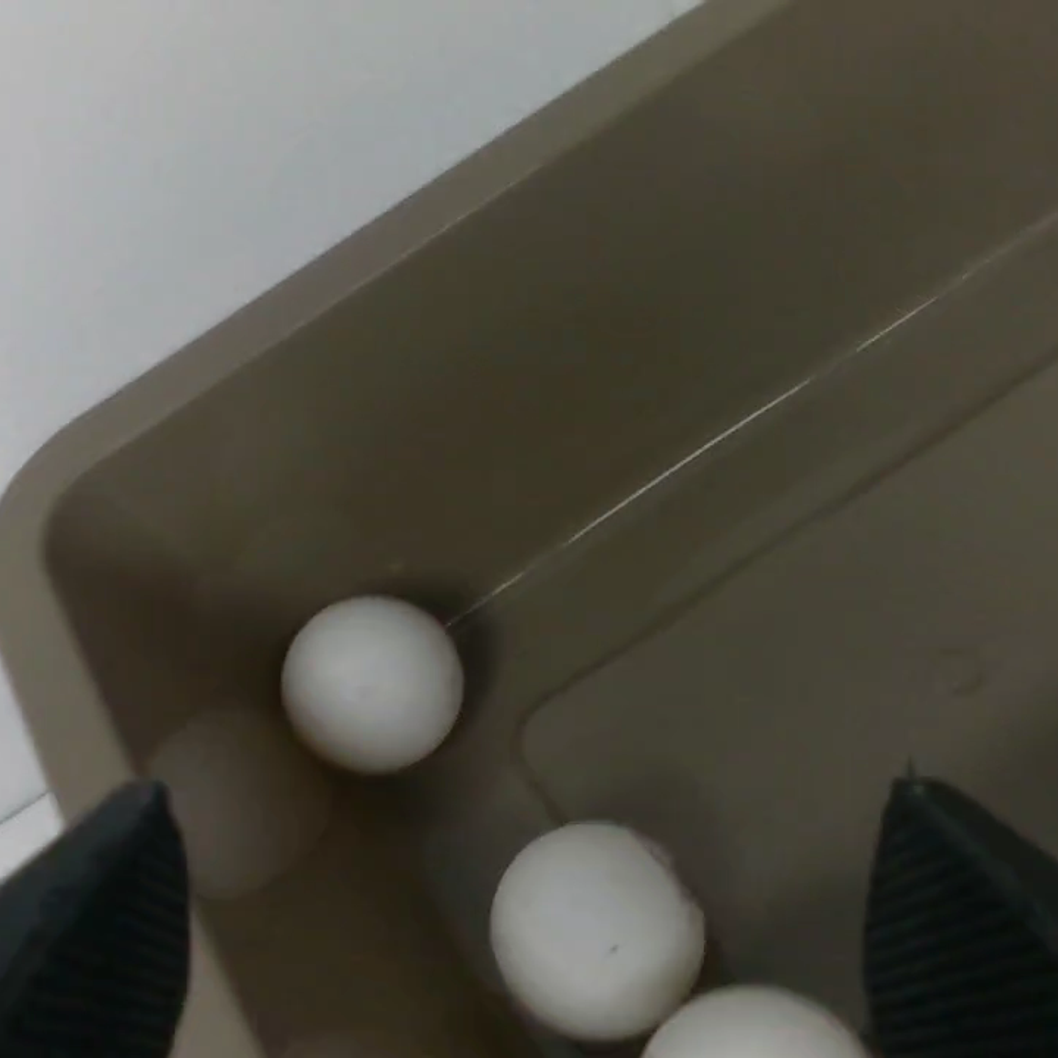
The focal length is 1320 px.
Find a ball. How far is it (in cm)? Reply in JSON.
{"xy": [371, 663], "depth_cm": 26.7}
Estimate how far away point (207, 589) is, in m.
0.271
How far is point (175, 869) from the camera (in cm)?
11.3
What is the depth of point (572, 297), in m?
0.276
